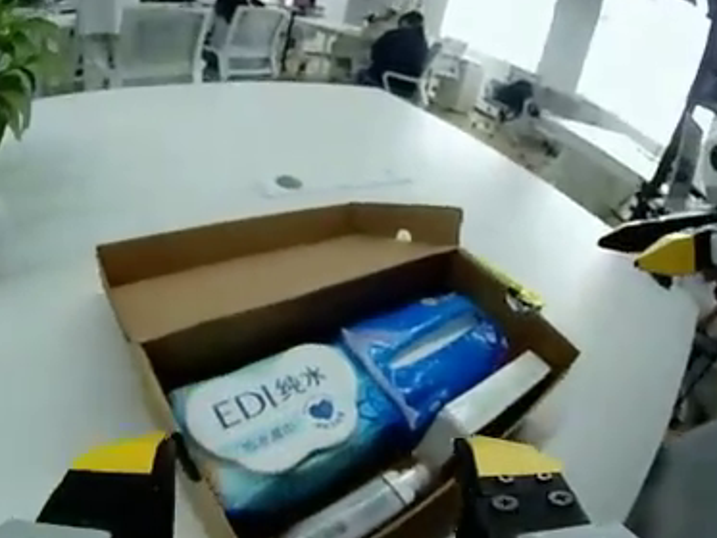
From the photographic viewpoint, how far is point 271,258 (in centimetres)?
39.4

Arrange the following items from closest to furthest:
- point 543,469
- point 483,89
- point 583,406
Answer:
point 543,469 → point 583,406 → point 483,89

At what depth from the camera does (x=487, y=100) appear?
459.6 centimetres

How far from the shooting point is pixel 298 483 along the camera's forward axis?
0.206 metres

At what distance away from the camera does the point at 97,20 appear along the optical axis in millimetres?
1647

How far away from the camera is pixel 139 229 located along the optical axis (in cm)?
41.4

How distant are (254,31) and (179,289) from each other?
2.797m

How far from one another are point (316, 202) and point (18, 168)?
0.469 metres

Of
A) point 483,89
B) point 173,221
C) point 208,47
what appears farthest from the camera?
point 483,89

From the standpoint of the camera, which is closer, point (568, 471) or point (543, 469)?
point (543, 469)

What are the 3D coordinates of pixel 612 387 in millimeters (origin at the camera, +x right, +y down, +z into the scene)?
(310, 139, 408)

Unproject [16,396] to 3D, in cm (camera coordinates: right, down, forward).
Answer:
(-25.5, 10.0, 21.7)

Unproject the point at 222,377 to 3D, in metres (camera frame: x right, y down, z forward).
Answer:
(-0.082, 0.067, 0.234)

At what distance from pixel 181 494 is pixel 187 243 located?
224 mm

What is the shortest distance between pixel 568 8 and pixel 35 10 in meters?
5.588

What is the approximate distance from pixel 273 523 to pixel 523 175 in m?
0.935

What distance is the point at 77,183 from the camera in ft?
1.487

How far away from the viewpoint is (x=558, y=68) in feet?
13.900

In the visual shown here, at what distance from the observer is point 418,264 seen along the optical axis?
0.345m

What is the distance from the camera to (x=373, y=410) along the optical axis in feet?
0.832

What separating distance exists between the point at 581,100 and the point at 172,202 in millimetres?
5112

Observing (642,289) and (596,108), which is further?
(596,108)

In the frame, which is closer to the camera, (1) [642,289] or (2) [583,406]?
(2) [583,406]
